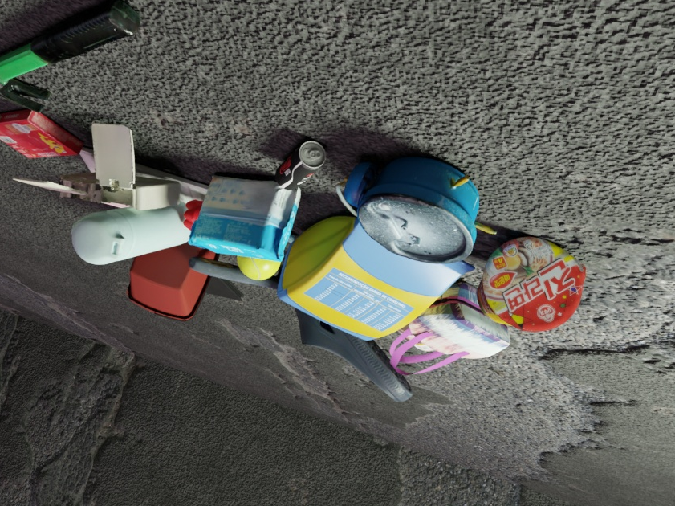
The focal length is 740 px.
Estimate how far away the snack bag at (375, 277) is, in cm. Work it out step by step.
Opposite edges: (291, 245), (433, 302)
Actual size across the line of sight: about 19.3 cm
Size in the image = sqrt((433 - 291)^2 + (302 - 245)^2) = 153 px
Depth = focal length * actual size / size in the image = 740 * 19.3 / 153 = 93.3 cm
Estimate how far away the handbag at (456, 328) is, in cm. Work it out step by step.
Opposite edges: (389, 362), (477, 291)
Actual size across the line of sight: about 15.4 cm
Size in the image = sqrt((477 - 389)^2 + (362 - 291)^2) = 113 px
Depth = focal length * actual size / size in the image = 740 * 15.4 / 113 = 100.8 cm
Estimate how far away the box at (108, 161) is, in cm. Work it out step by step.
Opposite edges: (16, 178), (158, 207)
Actual size across the line of sight: about 18.6 cm
Size in the image = sqrt((158 - 16)^2 + (207 - 178)^2) = 145 px
Depth = focal length * actual size / size in the image = 740 * 18.6 / 145 = 94.9 cm
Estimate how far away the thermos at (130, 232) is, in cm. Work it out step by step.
Opposite edges: (71, 243), (182, 215)
Actual size across the line of sight: about 15.0 cm
Size in the image = sqrt((182 - 71)^2 + (243 - 215)^2) = 114 px
Depth = focal length * actual size / size in the image = 740 * 15.0 / 114 = 97.4 cm
